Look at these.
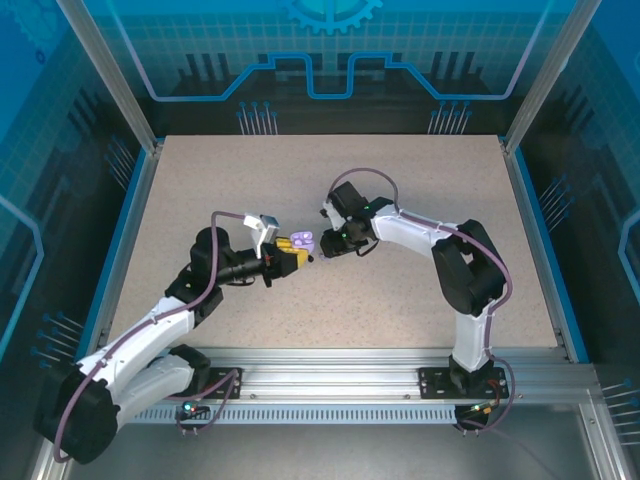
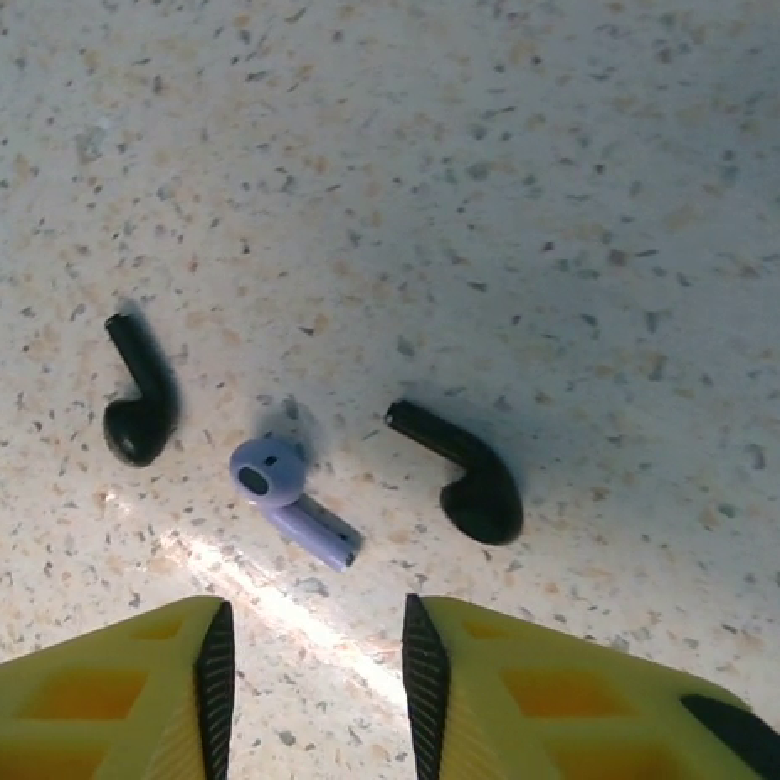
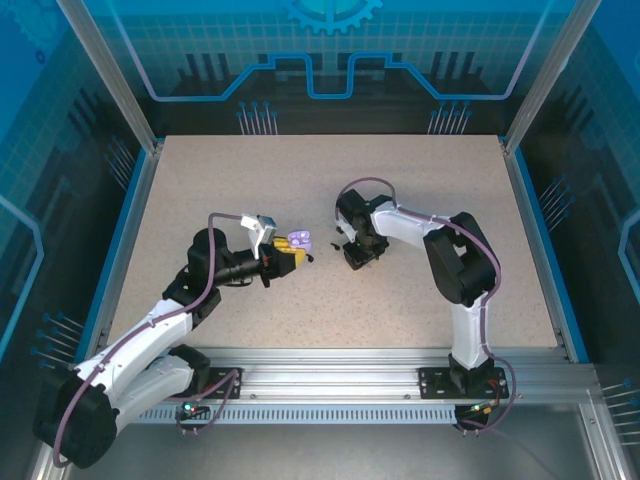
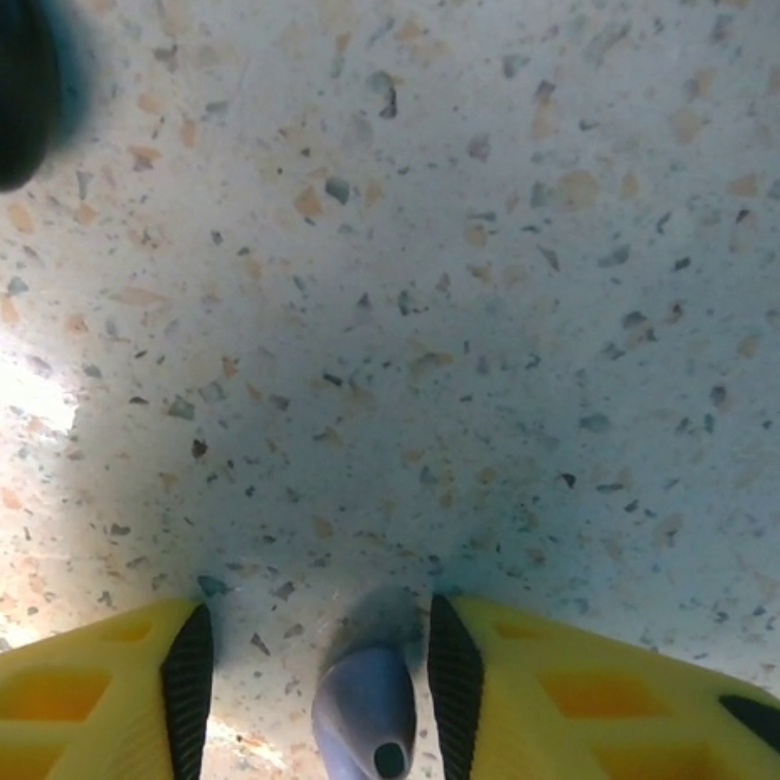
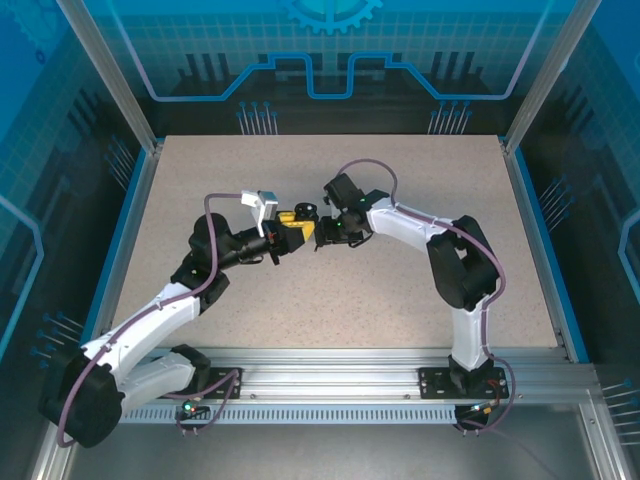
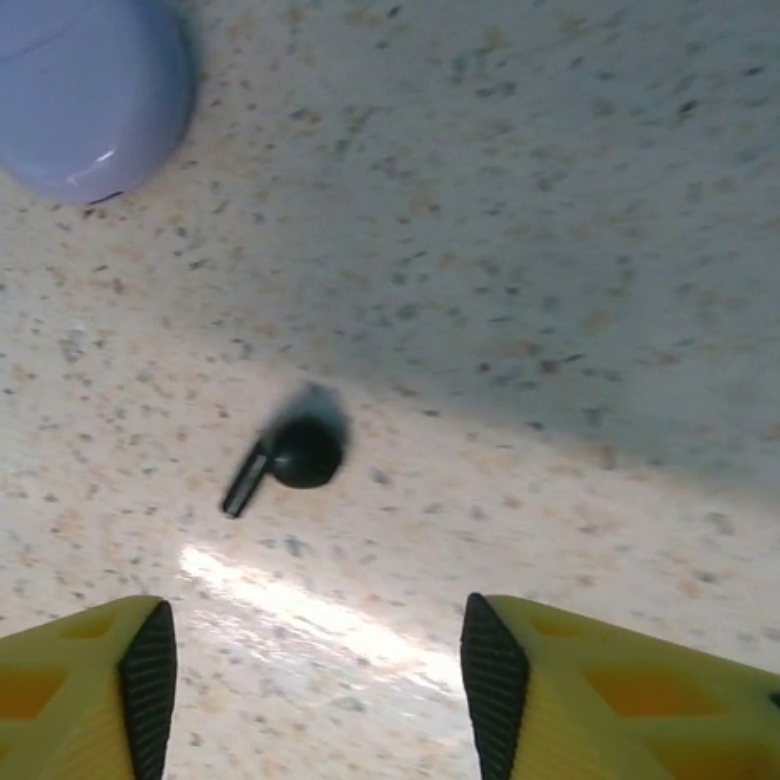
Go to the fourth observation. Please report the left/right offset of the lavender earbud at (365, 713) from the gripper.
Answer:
Right 0.6 cm.
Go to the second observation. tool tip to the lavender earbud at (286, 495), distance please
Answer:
3.6 cm.
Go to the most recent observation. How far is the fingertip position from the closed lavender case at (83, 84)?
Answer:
11.1 cm.
